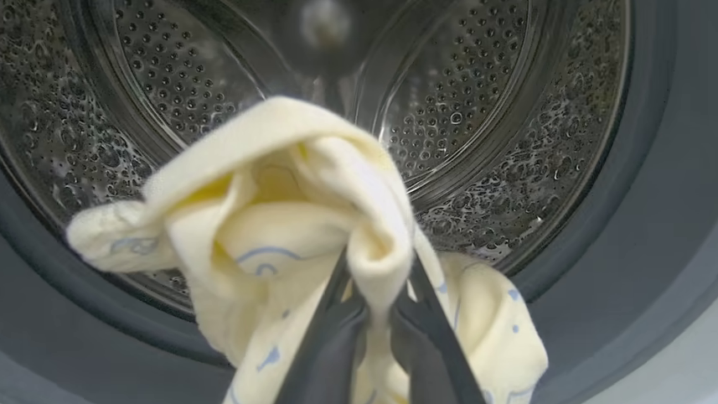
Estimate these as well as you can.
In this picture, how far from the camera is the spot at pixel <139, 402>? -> 20.5 cm
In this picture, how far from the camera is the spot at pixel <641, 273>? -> 16.2 cm
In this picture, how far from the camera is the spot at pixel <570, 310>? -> 18.9 cm
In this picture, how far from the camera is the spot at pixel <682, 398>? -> 20.3 cm
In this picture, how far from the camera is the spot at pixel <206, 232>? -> 11.0 cm
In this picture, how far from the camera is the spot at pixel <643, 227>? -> 16.2 cm
